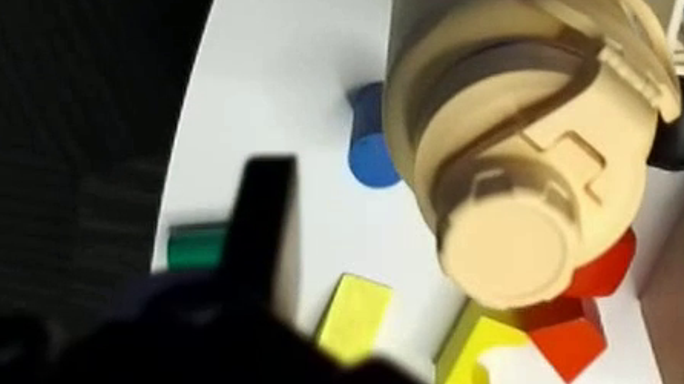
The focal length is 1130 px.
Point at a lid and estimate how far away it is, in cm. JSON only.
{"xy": [511, 235], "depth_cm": 31.0}
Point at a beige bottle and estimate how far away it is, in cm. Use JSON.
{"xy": [532, 82], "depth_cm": 32.4}
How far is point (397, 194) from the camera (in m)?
0.612
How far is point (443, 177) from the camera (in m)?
0.326
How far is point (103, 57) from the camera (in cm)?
143.6
